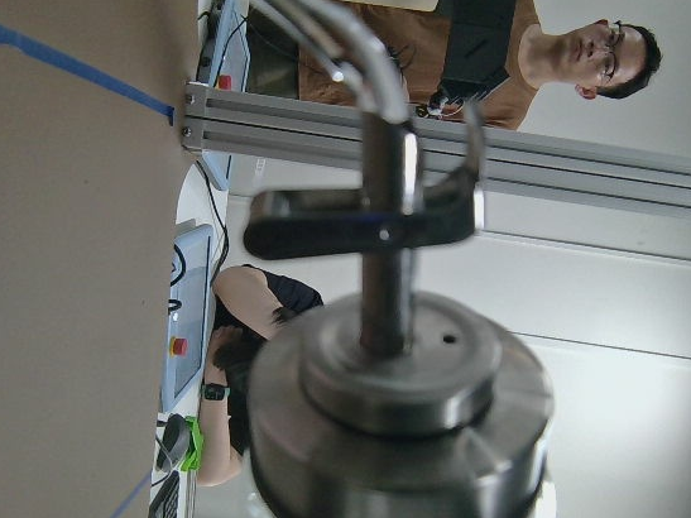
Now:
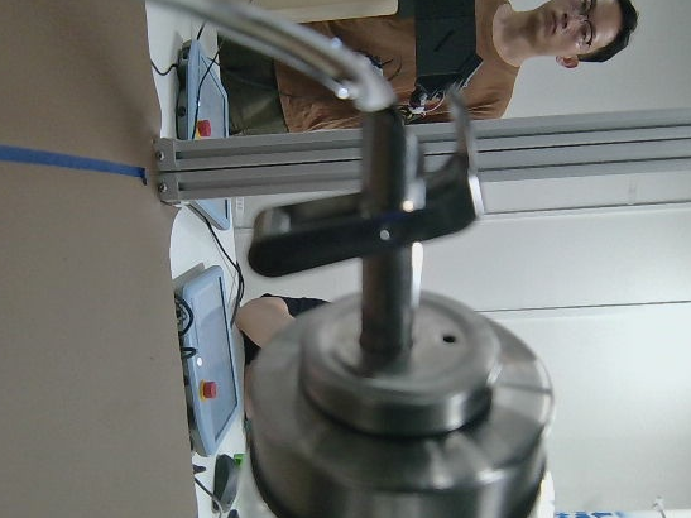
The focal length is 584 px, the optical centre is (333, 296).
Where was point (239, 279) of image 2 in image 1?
[224, 243]
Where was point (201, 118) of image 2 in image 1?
[224, 72]
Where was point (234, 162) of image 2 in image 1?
[265, 122]
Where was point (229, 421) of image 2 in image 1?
[190, 382]
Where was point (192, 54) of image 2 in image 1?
[227, 7]
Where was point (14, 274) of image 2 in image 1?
[37, 186]
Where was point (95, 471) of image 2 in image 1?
[72, 406]
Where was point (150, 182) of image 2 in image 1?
[176, 124]
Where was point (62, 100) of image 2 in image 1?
[114, 17]
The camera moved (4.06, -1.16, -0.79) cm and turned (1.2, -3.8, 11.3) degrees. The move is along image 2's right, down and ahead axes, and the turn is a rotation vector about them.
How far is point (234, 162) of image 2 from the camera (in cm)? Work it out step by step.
In image 1: (265, 122)
Lens distortion: small
Without the rotation = (265, 122) rotated by (-1.2, 3.8, -11.3) degrees = (273, 149)
Parallax in x = 273 − 234 = 39 px
Pixels from centre = 273 − 333 = -60 px
Depth = (focal length × move right − pixels from centre × move ahead) ÷ parallax = (584 × 4.06 − (-60) × (-0.79)) ÷ 39 = (2371.04 − 47.4) ÷ 39 = 2323.64 ÷ 39 = 59.6 cm
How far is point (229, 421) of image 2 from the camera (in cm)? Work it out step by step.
In image 1: (190, 382)
Lens distortion: small
Without the rotation = (190, 382) rotated by (-1.2, 3.8, -11.3) degrees = (250, 416)
Parallax in x = 250 − 229 = 21 px
Pixels from centre = 250 − 333 = -83 px
Depth = (focal length × move right − pixels from centre × move ahead) ÷ parallax = (584 × 4.06 − (-83) × (-0.79)) ÷ 21 = (2371.04 − 65.57) ÷ 21 = 2305.47 ÷ 21 = 109.8 cm
